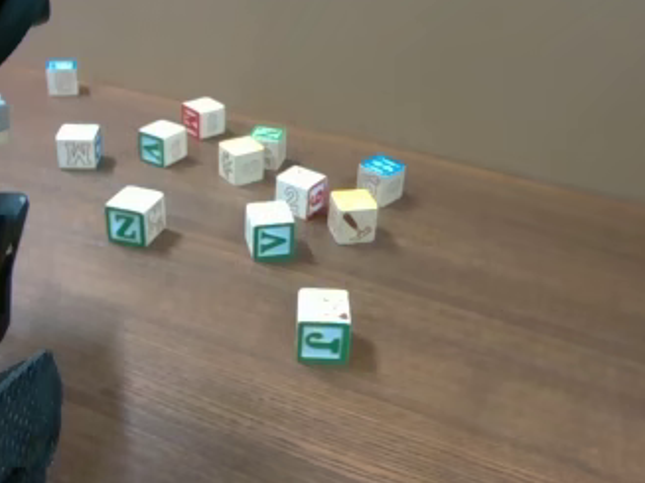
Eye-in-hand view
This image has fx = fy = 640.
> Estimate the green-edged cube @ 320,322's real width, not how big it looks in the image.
The width across the green-edged cube @ 320,322 works out to 29 mm.
